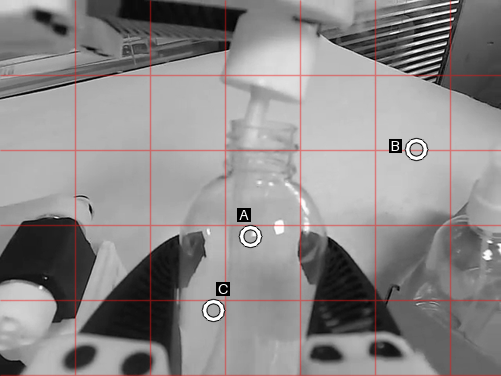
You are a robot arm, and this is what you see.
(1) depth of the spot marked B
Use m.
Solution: 0.389 metres
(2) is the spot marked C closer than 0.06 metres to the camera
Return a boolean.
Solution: false
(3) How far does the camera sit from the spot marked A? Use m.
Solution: 0.096 metres
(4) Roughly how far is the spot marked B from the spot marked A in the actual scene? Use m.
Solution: 0.346 metres
